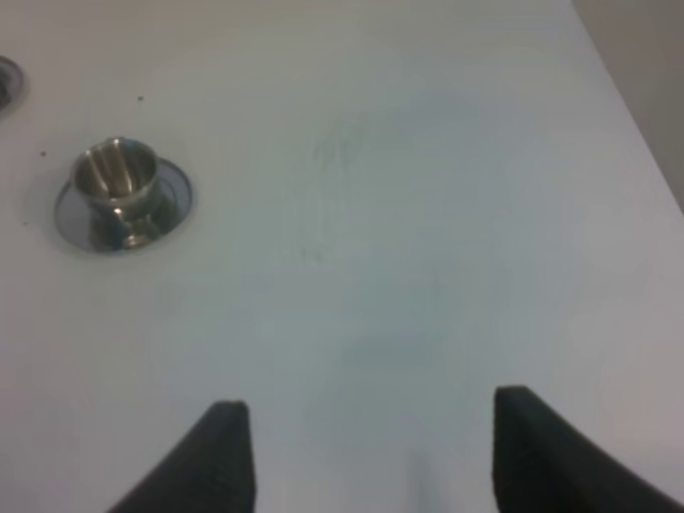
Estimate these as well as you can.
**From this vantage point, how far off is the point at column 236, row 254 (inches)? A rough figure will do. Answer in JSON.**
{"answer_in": 18}

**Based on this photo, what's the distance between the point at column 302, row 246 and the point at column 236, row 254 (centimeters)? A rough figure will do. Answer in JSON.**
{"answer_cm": 5}

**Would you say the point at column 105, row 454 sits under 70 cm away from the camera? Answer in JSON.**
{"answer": true}

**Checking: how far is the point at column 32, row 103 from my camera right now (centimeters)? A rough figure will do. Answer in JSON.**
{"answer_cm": 53}

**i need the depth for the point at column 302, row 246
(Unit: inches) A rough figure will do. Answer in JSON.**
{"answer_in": 18}

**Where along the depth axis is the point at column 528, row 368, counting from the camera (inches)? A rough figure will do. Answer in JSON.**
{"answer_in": 16}

